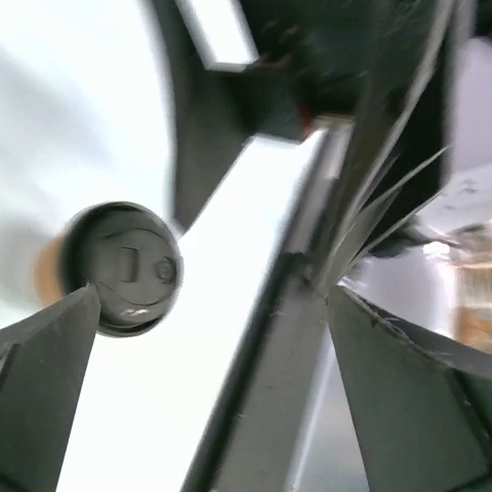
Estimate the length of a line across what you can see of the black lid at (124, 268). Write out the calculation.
True size ≈ 8.0 cm
Opposite edges: (79, 219), (165, 313)
Size in pixels = √((165 - 79)² + (313 - 219)²) = 127 px
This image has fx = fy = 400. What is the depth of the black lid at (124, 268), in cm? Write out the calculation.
Distance from the camera = focal length · true size / size in pixels = 400 · 8.0 / 127 = 25.2 cm
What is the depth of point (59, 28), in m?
0.35
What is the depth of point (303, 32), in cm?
17.8
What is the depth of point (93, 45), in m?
0.38
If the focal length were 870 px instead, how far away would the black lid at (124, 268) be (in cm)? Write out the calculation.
Distance from the camera = focal length · true size / size in pixels = 870 · 8.0 / 127 = 54.8 cm
